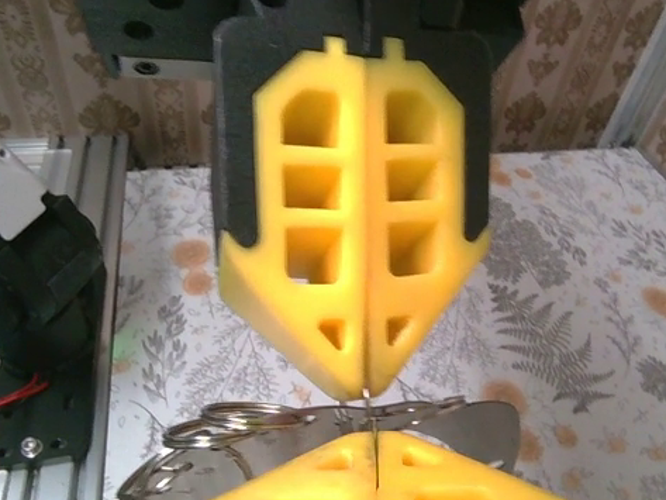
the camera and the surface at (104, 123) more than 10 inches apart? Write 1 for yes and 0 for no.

1

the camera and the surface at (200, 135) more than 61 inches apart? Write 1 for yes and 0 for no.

0

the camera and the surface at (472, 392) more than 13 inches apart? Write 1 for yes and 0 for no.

1

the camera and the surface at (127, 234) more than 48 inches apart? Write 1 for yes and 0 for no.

0

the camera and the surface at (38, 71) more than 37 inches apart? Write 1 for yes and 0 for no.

0

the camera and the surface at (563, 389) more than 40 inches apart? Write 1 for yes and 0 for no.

0

